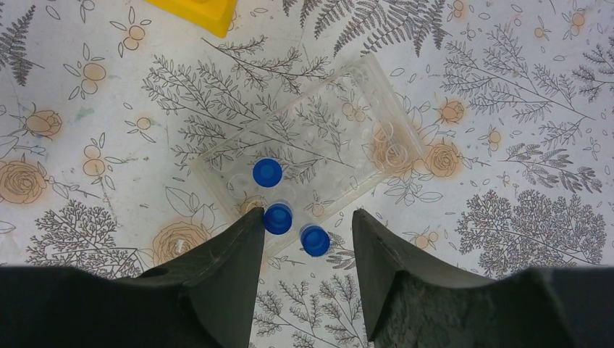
To get the floral table cover @ (129, 90) over to the blue cap @ (267, 172), would it have to go right or left in the image? right
Would carrying the blue cap @ (267, 172) to the floral table cover @ (129, 90) move it farther from the camera or closer to the camera? farther
Assuming the floral table cover @ (129, 90) stays put, should the blue cap @ (267, 172) be carried down or up in the picture to reach it? up
